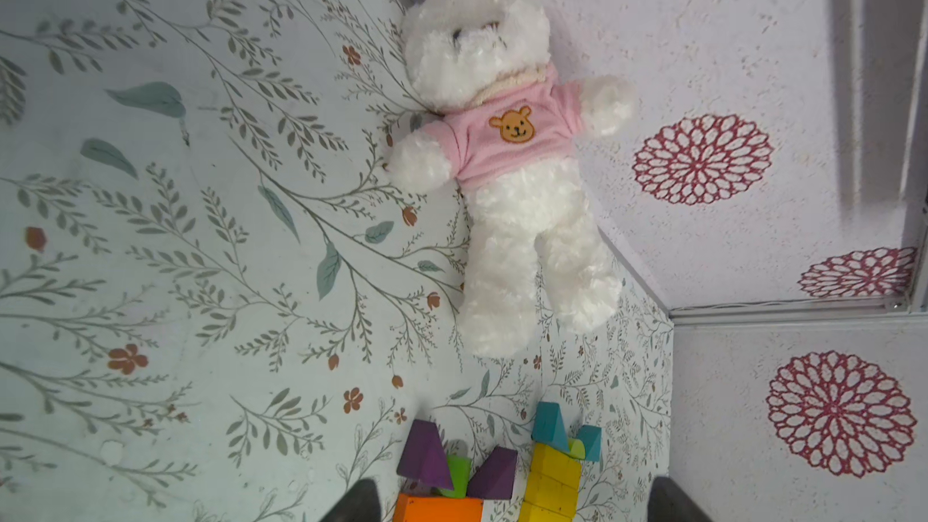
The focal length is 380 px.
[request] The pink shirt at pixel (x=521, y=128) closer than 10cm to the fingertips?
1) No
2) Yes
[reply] 1)
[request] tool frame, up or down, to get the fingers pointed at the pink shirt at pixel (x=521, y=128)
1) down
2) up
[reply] 2)
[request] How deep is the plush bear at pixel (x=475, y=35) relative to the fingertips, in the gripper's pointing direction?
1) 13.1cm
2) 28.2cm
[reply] 2)
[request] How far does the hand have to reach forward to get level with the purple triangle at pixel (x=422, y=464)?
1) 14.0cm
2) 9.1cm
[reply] 1)
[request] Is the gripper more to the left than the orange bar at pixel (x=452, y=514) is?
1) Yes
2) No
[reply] 2)
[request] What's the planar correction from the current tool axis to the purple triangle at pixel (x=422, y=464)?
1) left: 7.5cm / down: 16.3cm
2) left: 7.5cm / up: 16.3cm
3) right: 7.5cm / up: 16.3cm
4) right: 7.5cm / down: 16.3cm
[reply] 1)
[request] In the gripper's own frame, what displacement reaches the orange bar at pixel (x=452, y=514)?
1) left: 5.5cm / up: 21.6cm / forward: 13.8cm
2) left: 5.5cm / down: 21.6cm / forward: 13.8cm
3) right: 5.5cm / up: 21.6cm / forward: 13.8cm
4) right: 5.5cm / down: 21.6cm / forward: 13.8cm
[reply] 2)
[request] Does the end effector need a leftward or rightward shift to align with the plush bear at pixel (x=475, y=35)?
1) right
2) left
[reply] 2)
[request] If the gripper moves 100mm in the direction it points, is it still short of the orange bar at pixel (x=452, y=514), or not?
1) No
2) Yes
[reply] 2)
